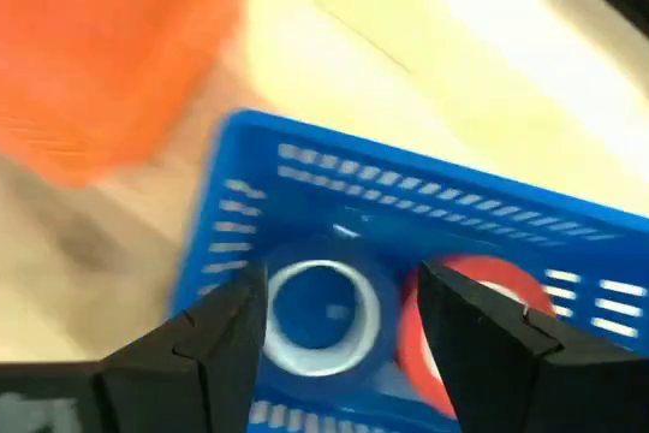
> How much left-right adjustment before the fingers are lined up with the blue tape roll near column 322, row 315? Use a full sentence.
The side offset from the fingertips to the blue tape roll near column 322, row 315 works out to 7mm left.
> How far to go forward till I'm level with the blue tape roll near column 322, row 315? Use a full sentence.
The axial distance from the jaws to the blue tape roll near column 322, row 315 is 48mm.
